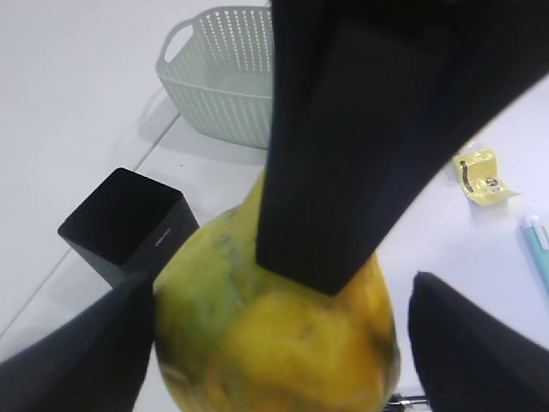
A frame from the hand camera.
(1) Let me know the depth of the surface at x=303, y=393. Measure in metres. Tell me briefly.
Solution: From where the picture was taken, the surface at x=303, y=393 is about 0.088 metres away.
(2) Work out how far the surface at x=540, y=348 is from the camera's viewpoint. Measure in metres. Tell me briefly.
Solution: The surface at x=540, y=348 sits 0.081 metres from the camera.
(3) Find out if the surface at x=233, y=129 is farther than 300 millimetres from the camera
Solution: yes
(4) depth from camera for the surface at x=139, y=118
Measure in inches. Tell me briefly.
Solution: The surface at x=139, y=118 has a depth from the camera of 22.2 inches.
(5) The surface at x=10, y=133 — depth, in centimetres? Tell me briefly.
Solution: The range from the camera to the surface at x=10, y=133 is 58.0 centimetres.
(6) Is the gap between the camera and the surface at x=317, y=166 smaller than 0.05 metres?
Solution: no
